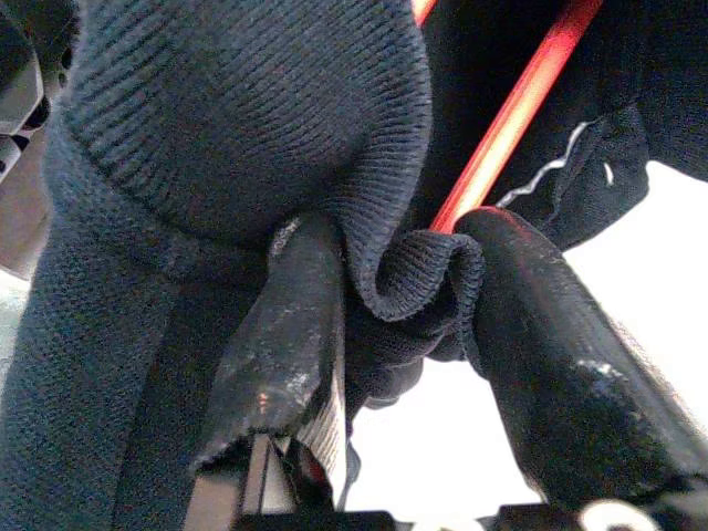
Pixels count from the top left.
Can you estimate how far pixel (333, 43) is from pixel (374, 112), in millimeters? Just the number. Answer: 13
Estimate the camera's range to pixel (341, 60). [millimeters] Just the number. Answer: 72
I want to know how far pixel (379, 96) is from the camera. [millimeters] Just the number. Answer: 75
